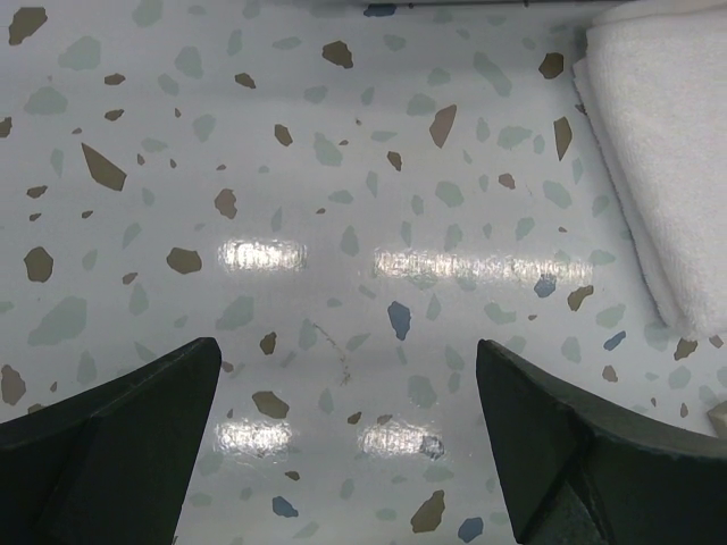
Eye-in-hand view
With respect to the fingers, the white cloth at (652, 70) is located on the right.
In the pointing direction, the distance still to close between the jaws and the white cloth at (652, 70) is 0.156m.
